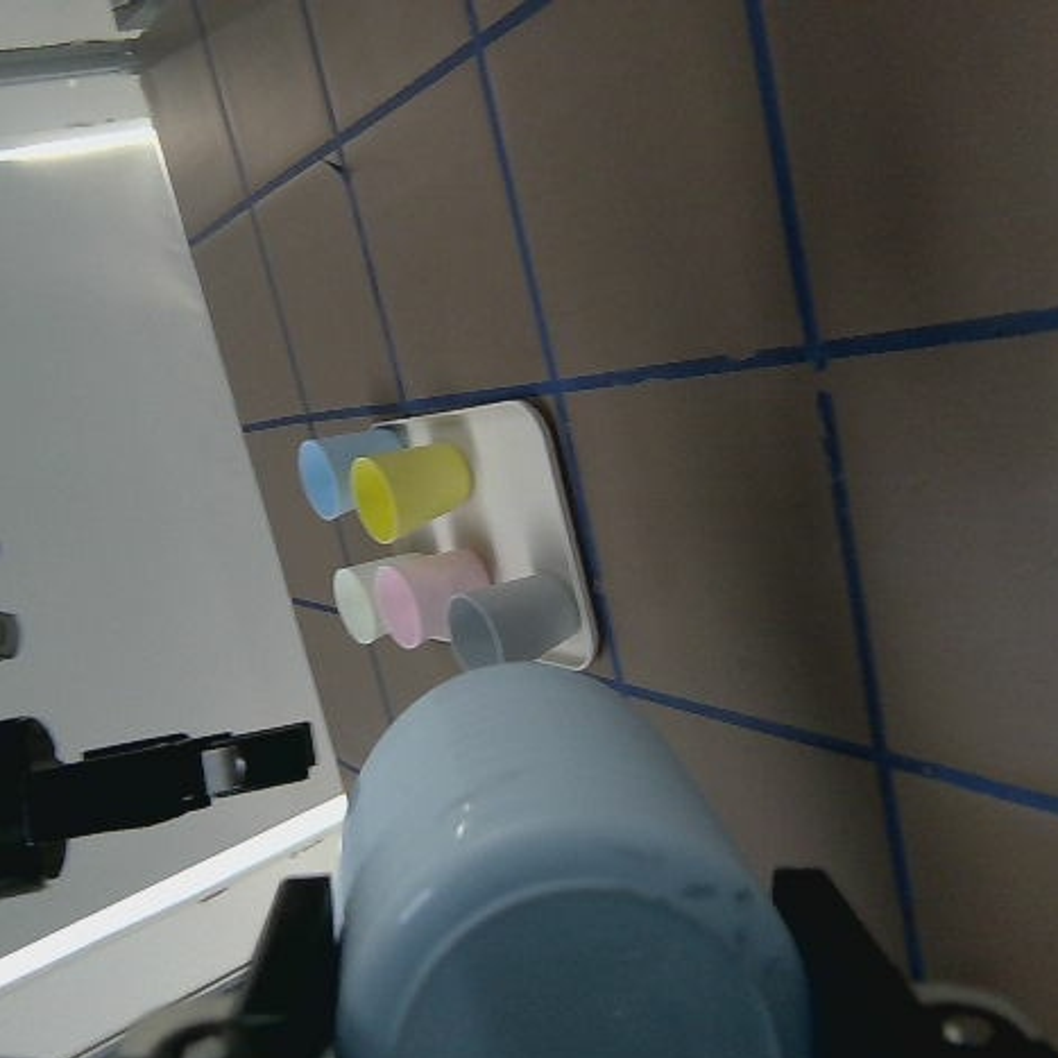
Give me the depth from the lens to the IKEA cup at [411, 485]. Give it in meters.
0.872 meters

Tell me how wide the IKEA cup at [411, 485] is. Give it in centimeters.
6.4 centimeters

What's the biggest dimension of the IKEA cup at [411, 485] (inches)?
4.0 inches

